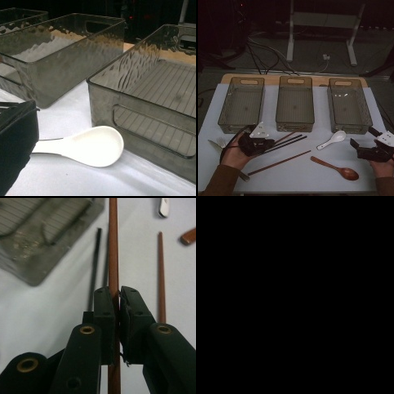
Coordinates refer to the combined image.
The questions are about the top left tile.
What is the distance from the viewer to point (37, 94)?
0.256 m

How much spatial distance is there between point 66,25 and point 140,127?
34.2 centimetres

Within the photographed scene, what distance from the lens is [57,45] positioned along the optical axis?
1.466ft

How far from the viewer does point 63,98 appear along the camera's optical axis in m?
0.292

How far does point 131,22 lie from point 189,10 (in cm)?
62.8

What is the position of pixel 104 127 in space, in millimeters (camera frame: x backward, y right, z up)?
(-193, 8, -32)

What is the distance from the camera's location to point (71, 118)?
0.251 metres

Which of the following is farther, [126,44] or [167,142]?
[126,44]

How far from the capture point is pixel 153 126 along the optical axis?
22.6 centimetres

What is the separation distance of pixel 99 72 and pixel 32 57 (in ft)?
0.834

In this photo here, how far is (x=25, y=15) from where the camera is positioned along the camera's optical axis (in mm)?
543

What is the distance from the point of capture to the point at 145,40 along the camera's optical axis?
0.927 feet

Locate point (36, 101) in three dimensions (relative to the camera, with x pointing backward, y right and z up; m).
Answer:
(-0.266, -0.091, -0.005)

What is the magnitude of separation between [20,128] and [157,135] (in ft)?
0.596

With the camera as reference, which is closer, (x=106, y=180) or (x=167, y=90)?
(x=106, y=180)

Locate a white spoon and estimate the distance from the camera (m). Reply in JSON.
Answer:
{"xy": [90, 146], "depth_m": 0.193}

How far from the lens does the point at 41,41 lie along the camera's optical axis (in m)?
0.403

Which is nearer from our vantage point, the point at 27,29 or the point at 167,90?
the point at 167,90
